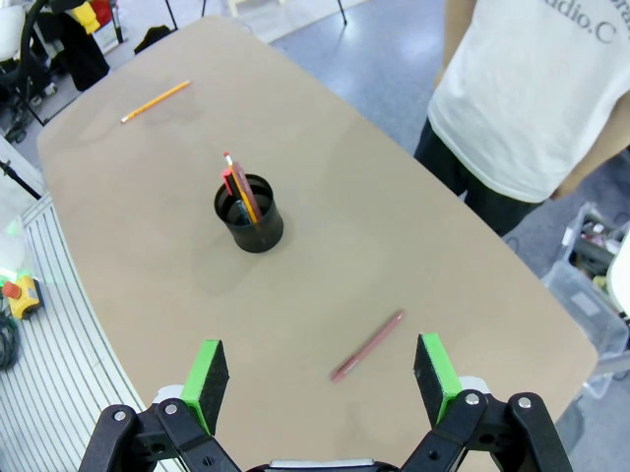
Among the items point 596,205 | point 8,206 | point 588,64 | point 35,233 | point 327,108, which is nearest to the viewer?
point 588,64

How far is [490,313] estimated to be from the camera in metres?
0.488

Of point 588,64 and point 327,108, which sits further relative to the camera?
point 327,108

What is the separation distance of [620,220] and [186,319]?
2139 millimetres

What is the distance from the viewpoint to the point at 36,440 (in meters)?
0.558

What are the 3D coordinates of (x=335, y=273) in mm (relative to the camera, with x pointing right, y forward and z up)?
(30, 529, -41)

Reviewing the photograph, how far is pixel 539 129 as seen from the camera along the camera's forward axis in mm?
513

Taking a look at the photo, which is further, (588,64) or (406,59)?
(406,59)

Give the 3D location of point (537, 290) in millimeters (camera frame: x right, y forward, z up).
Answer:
(358, 494, -71)

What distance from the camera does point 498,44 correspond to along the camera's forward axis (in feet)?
1.534

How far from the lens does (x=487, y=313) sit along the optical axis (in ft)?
1.603

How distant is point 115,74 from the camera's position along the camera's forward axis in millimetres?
760

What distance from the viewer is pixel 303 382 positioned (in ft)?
1.552

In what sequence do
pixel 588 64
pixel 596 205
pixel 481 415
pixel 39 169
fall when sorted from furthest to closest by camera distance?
pixel 39 169 > pixel 596 205 > pixel 588 64 > pixel 481 415

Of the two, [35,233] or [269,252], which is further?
[35,233]

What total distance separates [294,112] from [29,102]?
2699 mm

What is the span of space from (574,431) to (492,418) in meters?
1.776

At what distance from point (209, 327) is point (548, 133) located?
649 mm

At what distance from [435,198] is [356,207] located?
133 millimetres

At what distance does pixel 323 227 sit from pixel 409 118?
1.477m

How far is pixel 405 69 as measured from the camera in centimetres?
194.2

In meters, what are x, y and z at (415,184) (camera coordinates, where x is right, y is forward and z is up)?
(0.169, 0.577, 0.103)

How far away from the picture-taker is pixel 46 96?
210.4 centimetres
